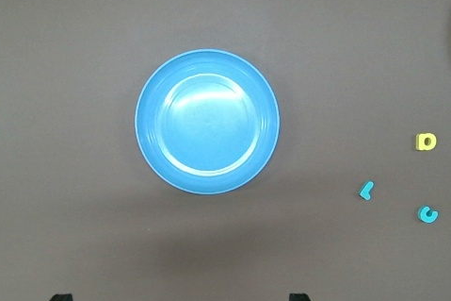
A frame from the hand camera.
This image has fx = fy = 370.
Width-wise, the blue plate comes in at 19.6 centimetres.
From the viewpoint of this photo, the blue plate is 51.5 centimetres away.
